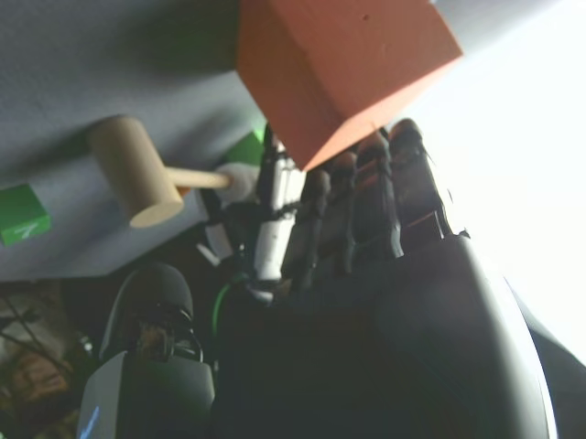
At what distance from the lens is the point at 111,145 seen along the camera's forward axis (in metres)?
0.207

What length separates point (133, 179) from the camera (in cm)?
20.3

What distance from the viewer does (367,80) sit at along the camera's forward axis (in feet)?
0.561

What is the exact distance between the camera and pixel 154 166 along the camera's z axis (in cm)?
21.4

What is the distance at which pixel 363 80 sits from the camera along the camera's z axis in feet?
0.559

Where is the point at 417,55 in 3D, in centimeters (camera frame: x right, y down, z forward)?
(6.4, -11.0, 18.4)

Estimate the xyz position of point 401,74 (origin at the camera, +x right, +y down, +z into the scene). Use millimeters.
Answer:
(52, -95, 179)

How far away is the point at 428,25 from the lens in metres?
0.190

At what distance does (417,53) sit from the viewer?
0.607ft

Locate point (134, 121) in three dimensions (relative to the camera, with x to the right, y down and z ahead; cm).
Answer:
(-13.2, -8.3, 22.2)

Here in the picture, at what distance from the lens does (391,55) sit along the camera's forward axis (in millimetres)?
178

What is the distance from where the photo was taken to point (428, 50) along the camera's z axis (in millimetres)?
188
